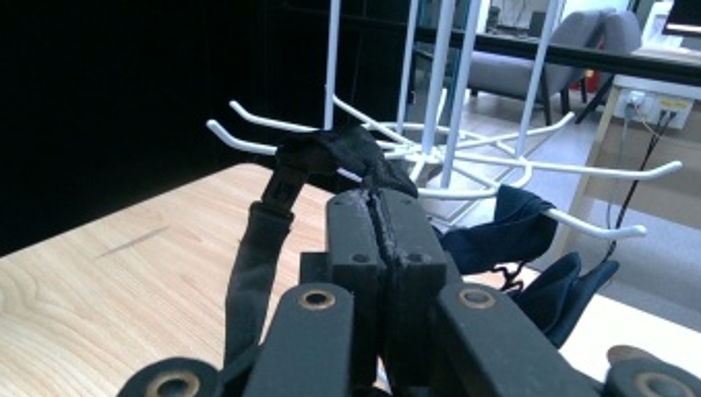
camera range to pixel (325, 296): 7 centimetres
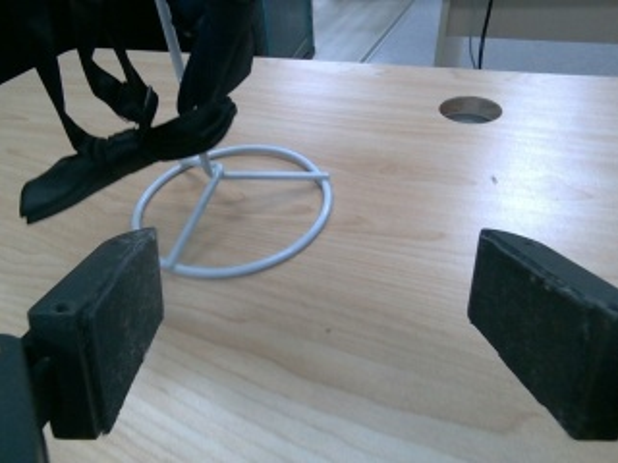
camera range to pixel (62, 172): 17 centimetres
